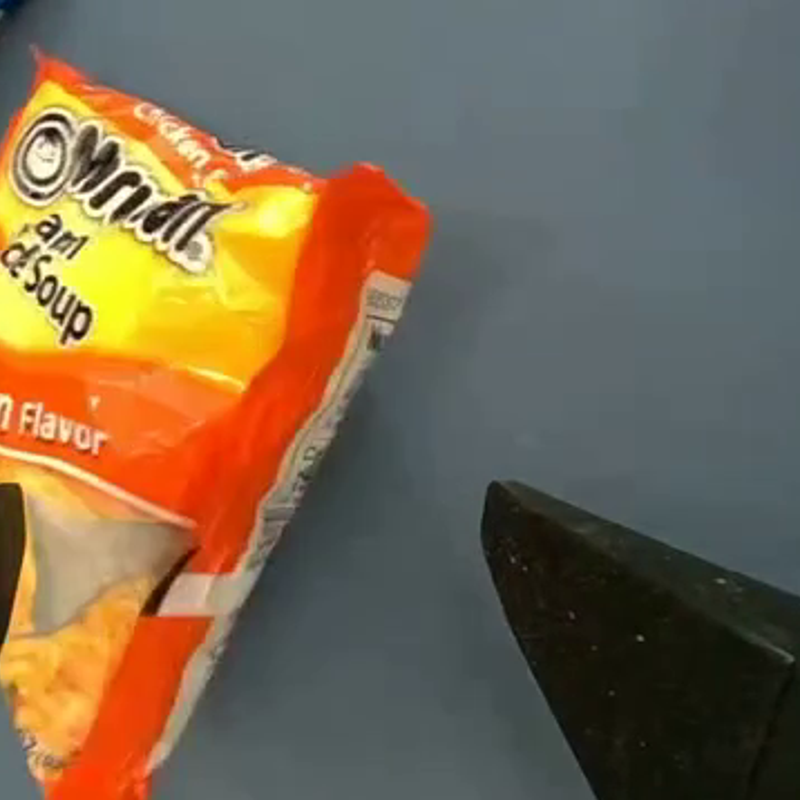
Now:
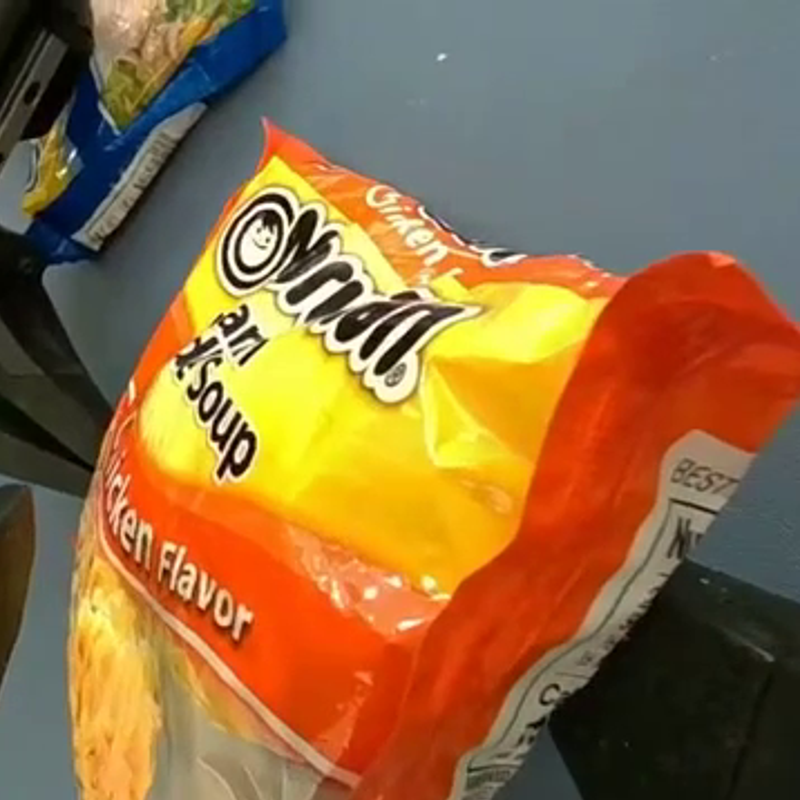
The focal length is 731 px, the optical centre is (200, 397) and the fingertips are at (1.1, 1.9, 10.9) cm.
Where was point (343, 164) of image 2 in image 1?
[108, 84]
